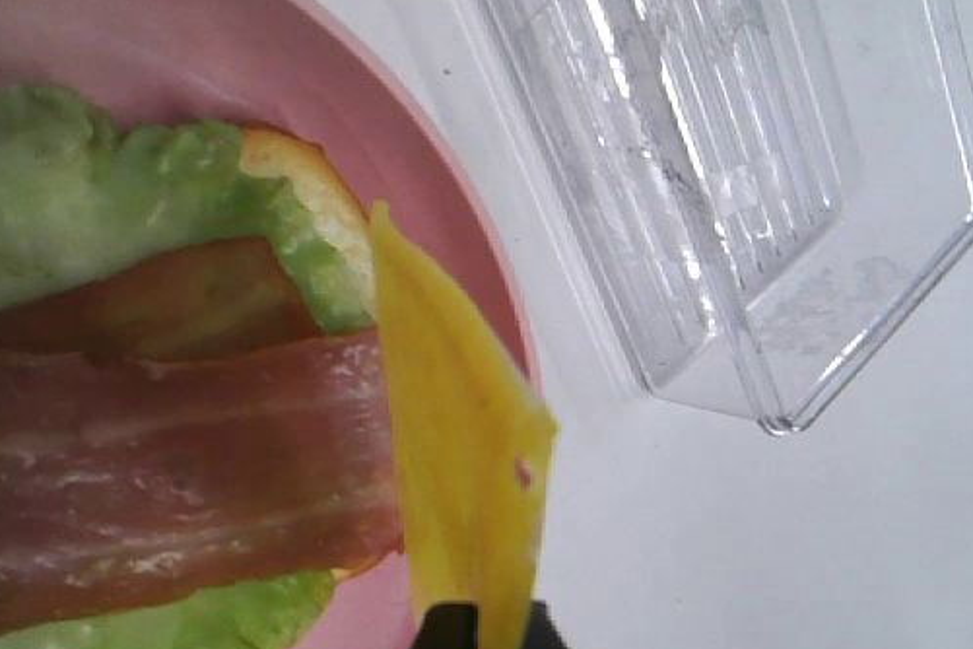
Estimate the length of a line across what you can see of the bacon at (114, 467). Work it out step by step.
Actual span ~ 4.2 cm
Opposite edges: (101, 367), (134, 607)
Apparent span = sqrt((134 - 101)**2 + (607 - 367)**2) = 242 px
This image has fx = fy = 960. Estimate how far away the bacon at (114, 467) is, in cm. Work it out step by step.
Distance from the camera = focal length * actual span / apparent span = 960 * 4.2 / 242 = 16.7 cm
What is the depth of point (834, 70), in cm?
33.8
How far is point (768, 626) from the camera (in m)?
0.343
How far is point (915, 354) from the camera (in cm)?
39.1
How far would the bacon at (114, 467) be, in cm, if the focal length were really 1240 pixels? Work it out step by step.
Distance from the camera = focal length * actual span / apparent span = 1240 * 4.2 / 242 = 21.5 cm
